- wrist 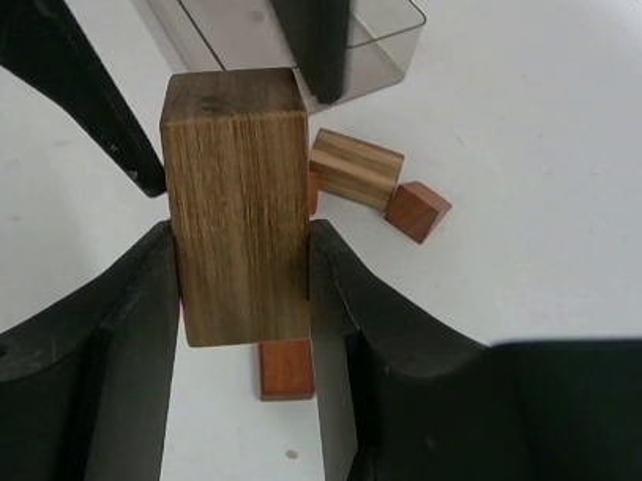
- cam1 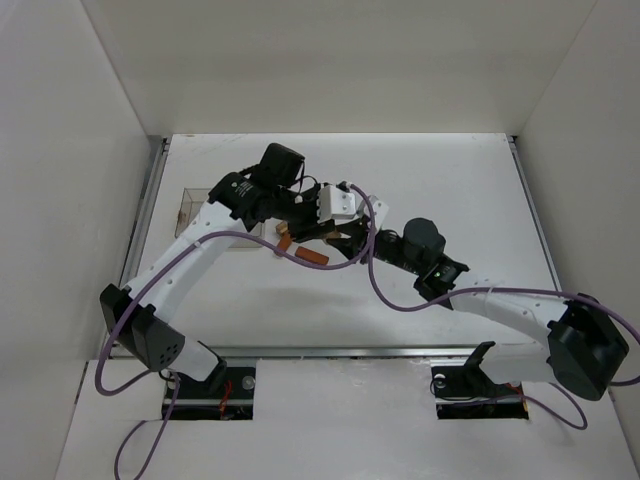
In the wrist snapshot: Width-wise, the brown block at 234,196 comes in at 3 cm.
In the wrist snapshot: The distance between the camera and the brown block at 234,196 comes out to 13 cm.
